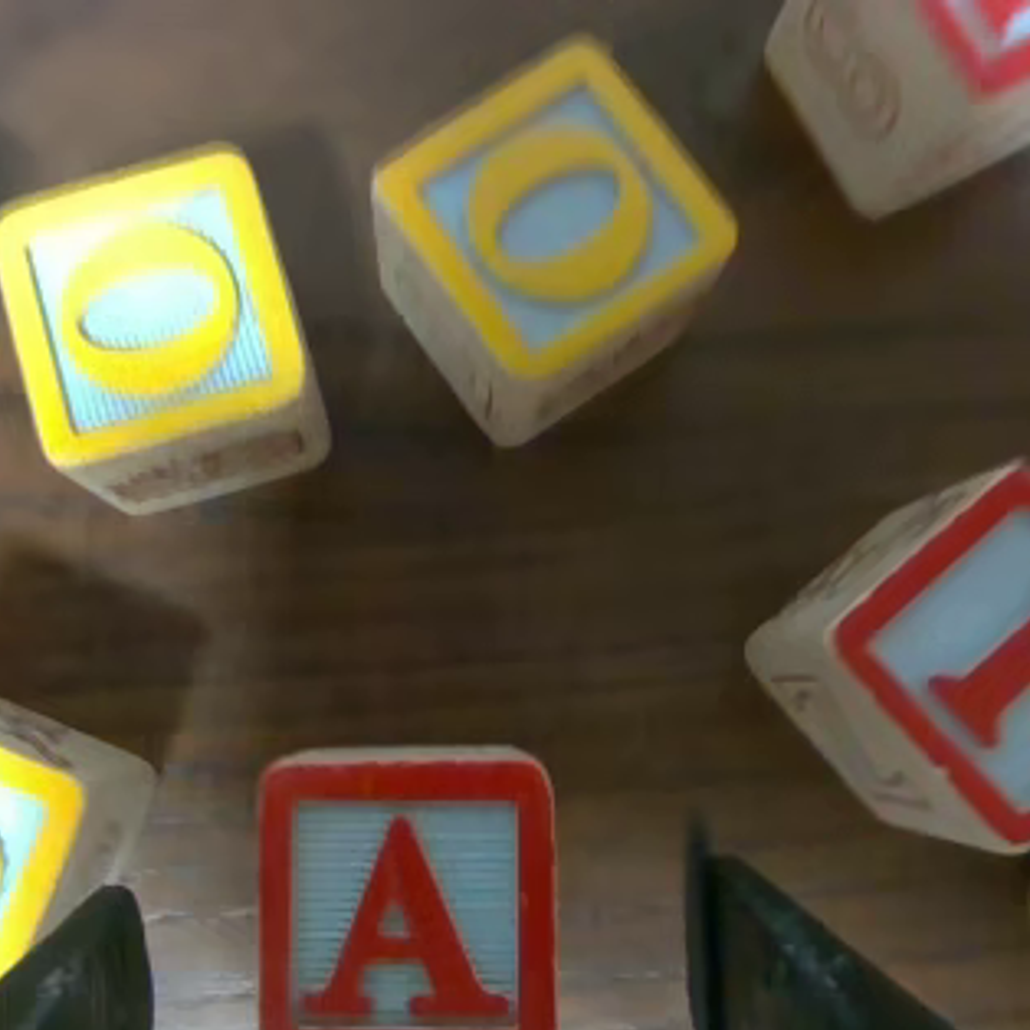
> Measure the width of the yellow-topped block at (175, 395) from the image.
3.0 centimeters
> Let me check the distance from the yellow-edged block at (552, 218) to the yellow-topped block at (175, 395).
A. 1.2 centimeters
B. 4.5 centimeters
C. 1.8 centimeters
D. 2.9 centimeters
B.
